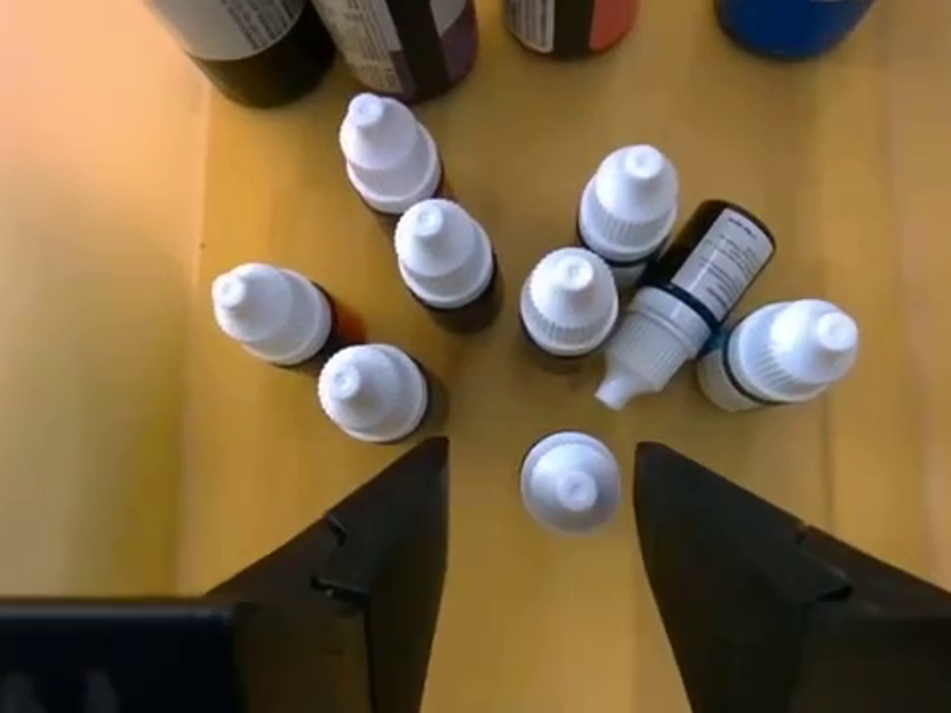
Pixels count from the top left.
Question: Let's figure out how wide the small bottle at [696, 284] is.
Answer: 0.017 meters

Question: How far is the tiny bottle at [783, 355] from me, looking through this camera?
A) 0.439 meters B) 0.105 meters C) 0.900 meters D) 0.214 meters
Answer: B) 0.105 meters

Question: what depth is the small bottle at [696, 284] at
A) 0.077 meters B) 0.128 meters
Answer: B) 0.128 meters

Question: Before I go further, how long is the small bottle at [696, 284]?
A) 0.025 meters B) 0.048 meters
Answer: B) 0.048 meters

